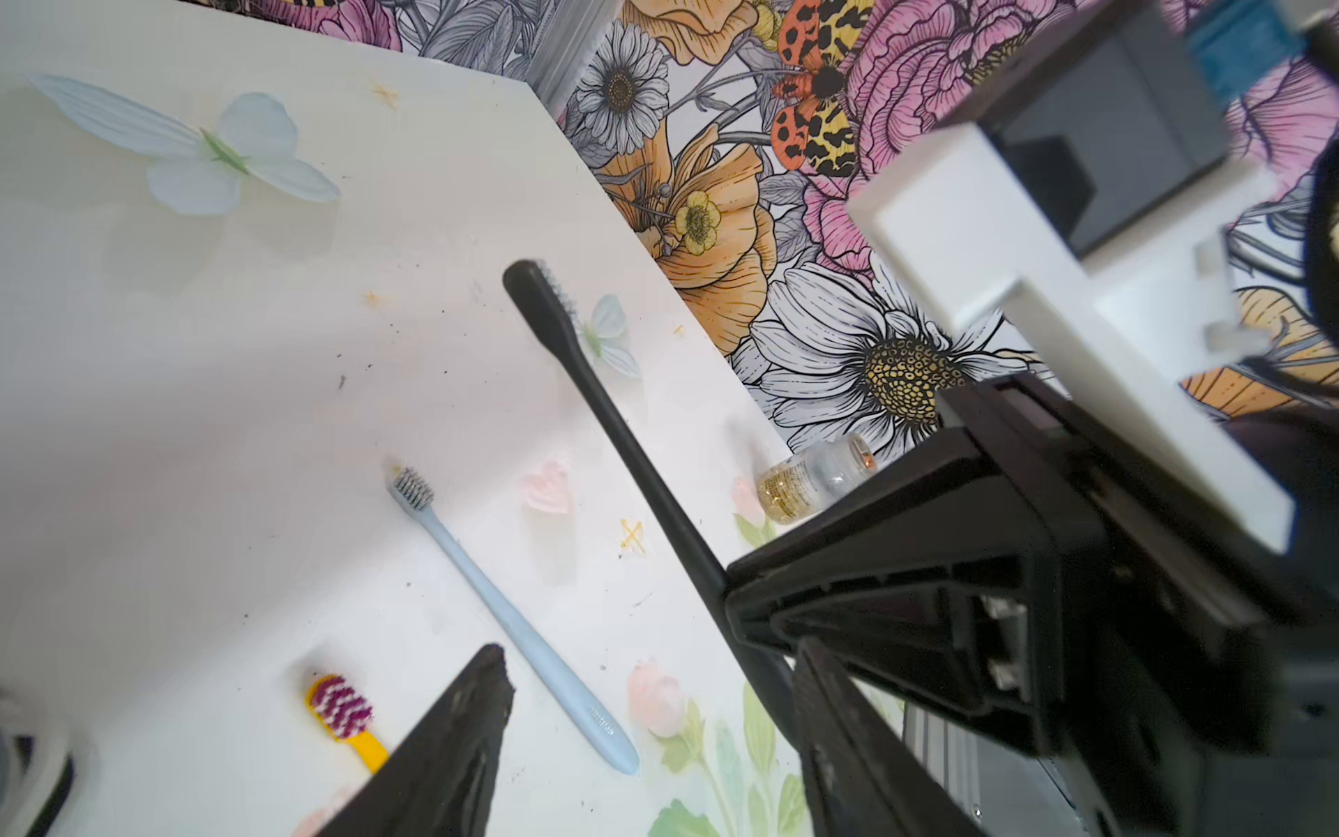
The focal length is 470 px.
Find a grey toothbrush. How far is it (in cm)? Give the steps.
Position in the image: (411, 492)
Endpoints: (396, 473), (635, 773)
Apparent span = sqrt((635 - 396)^2 + (773 - 473)^2) = 384 px
Actual span ≈ 18.8 cm
Depth = focal length * actual span / apparent span = 470 * 18.8 / 384 = 23.0 cm
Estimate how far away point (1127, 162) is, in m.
0.074
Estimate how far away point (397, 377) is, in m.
0.267
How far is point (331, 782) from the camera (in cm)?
17.4
